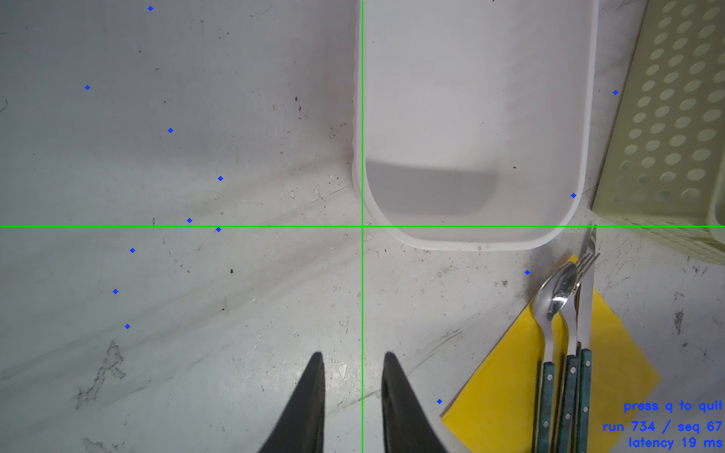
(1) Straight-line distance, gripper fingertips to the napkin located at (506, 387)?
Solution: Roughly 23.9 cm.
